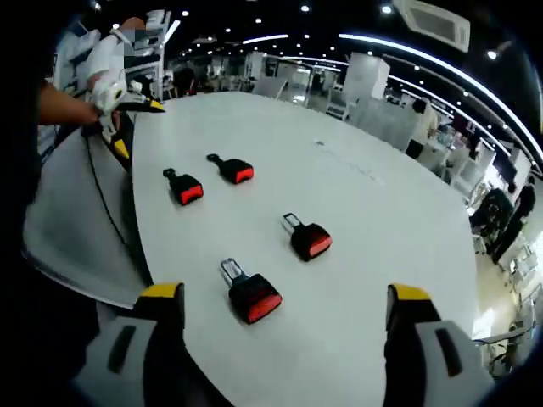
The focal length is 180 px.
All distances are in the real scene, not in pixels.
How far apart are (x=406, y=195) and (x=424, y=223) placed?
0.149 metres

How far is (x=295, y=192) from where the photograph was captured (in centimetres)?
39.4

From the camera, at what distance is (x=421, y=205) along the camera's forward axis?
23.68 inches

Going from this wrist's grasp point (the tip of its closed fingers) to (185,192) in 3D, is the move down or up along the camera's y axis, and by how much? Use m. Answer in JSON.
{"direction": "up", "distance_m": 0.087}

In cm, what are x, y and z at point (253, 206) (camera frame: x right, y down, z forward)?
(-4.4, -0.3, 32.9)

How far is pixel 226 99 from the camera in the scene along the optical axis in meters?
0.798

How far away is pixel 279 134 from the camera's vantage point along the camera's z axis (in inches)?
23.75

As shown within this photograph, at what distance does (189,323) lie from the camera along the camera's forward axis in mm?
166

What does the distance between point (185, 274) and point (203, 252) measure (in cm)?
4.3

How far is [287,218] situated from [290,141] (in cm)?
36.3

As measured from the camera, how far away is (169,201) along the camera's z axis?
27.8 cm

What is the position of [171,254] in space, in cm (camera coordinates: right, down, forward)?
(-15.1, 6.7, 21.9)

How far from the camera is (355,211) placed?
0.412m

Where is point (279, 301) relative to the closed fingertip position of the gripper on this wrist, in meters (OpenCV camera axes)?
(-0.001, 0.055, 0.077)

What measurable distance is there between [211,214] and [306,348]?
0.254 meters

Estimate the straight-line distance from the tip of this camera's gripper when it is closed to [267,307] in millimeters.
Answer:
89

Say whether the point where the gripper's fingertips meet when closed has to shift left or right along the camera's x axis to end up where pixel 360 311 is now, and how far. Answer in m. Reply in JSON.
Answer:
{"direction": "right", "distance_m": 0.131}

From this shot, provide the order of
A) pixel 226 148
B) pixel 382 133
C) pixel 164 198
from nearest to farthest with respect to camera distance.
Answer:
pixel 164 198 → pixel 226 148 → pixel 382 133

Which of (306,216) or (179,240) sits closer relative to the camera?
(179,240)

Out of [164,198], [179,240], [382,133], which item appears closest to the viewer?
[179,240]

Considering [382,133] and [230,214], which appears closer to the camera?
[230,214]

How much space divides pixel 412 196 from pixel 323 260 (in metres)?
0.636

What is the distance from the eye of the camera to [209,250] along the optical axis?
0.802 feet

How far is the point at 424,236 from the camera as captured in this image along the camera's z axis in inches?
17.76

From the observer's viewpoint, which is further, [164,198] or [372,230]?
[372,230]

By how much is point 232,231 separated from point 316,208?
0.614 ft

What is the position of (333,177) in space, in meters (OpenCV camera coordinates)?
(0.159, -0.087, 0.493)
